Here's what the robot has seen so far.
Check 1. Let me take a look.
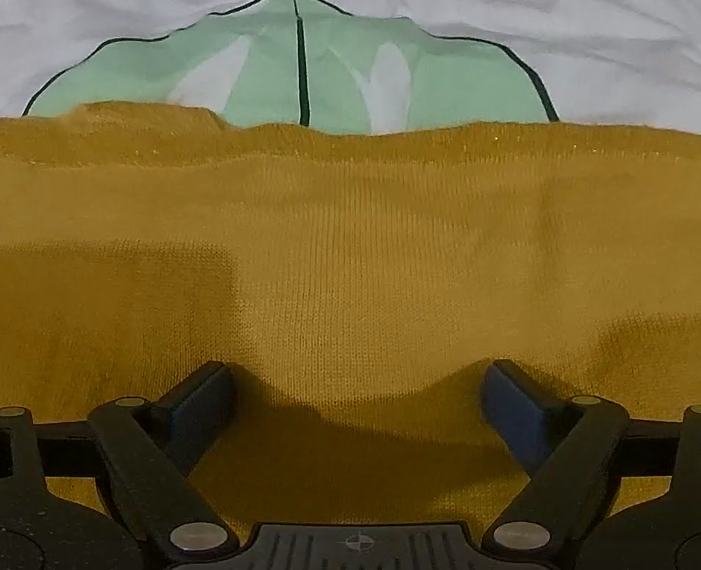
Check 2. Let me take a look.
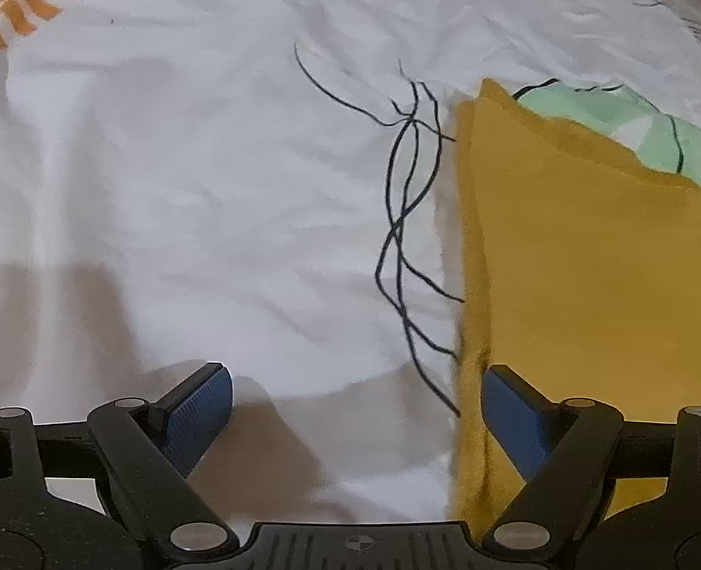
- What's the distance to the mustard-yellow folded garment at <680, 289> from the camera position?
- 8.0 inches
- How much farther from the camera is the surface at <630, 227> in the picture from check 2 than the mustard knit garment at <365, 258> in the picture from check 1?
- 2.9 inches
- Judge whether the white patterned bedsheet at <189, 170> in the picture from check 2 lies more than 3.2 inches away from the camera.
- yes
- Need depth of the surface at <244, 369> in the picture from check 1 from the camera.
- 5.3 inches
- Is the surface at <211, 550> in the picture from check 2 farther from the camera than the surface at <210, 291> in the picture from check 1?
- no
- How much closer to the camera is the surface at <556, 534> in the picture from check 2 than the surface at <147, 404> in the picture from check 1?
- 1.6 inches
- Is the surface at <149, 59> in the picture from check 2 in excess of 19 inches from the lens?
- no
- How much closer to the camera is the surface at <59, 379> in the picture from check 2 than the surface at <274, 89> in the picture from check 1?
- 2.0 inches
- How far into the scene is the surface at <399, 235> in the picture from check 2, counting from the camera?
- 7.9 inches
